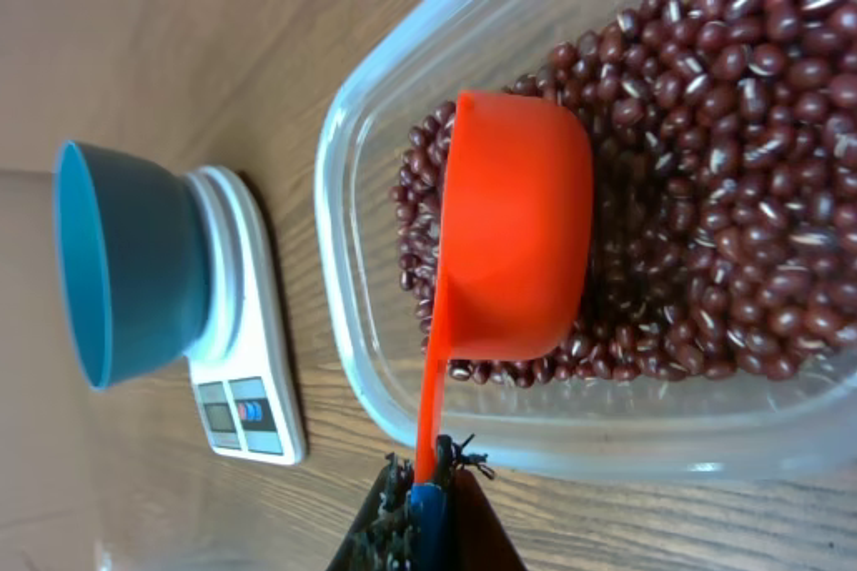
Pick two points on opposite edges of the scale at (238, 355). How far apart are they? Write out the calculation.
True span ≈ 21.5 cm
Edges: (204, 166), (256, 460)
Span in the image = sqrt((256 - 204)^2 + (460 - 166)^2) = 299 px
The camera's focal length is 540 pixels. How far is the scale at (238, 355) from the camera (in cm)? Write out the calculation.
Depth = focal length * true span / span in the image = 540 * 21.5 / 299 = 38.8 cm
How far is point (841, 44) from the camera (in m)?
0.101
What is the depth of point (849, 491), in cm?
14.0
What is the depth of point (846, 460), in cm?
14.0
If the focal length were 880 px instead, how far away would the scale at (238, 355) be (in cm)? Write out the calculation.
Depth = focal length * true span / span in the image = 880 * 21.5 / 299 = 63.3 cm
